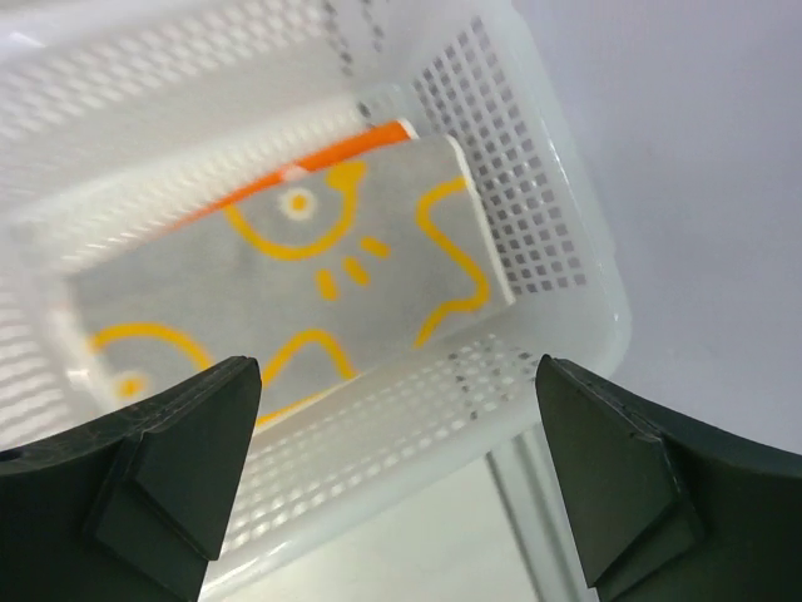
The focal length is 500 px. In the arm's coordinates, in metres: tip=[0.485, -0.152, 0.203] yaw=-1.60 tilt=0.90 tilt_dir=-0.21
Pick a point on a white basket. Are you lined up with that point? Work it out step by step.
White basket: pixel (143, 112)
Where the gripper would land if lowered vertically: (335, 332)
Error right in the picture ≈ -0.113 m
Error up in the picture ≈ 0.128 m
Picture right, in the arm's axes = (cos(yaw), sin(yaw)) = (cos(-1.60), sin(-1.60)) = (-0.029, -1.000)
Picture up, in the arm's axes = (-sin(yaw), cos(yaw)) = (1.000, -0.029)
Move = error right × picture right + error up × picture up = -0.113 × (-0.029, -1.000) + 0.128 × (1.000, -0.029) = (0.131, 0.109) m
Goal = tip + move = (0.485, -0.152) + (0.131, 0.109) = (0.616, -0.043) m
Length of the move = √(0.131² + 0.109²) = 0.170 m
Lined up (within 0.02 m)? 0.170 ≥ 0.02, so no
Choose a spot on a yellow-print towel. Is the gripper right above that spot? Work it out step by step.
Yellow-print towel: pixel (341, 269)
Where the gripper would land if lowered vertically: (335, 332)
Error right in the picture ≈ 0.003 m
Error up in the picture ≈ 0.038 m
Picture right, in the arm's axes = (cos(yaw), sin(yaw)) = (cos(-1.60), sin(-1.60)) = (-0.029, -1.000)
Picture up, in the arm's axes = (-sin(yaw), cos(yaw)) = (1.000, -0.029)
Move = error right × picture right + error up × picture up = 0.003 × (-0.029, -1.000) + 0.038 × (1.000, -0.029) = (0.038, -0.004) m
Goal = tip + move = (0.485, -0.152) + (0.038, -0.004) = (0.523, -0.156) m
Length of the move = √(0.038² + (-0.004)²) = 0.038 m
Lined up (within 0.02 m)? 0.038 ≥ 0.02, so no
